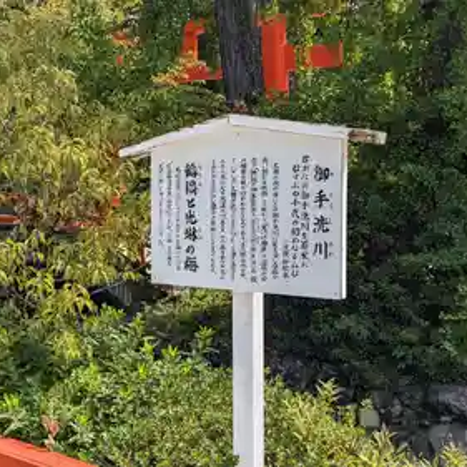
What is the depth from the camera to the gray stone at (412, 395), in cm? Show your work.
Edges: (399, 396), (425, 396)
Physical span parallel to the image plane ≈ 18.8 cm
Apparent span = 425 − 399 = 26 px
Focal length ≈ 780 px
Depth = focal length × physical span ÷ apparent span = 780 × 18.8 ÷ 26 = 564.0 cm
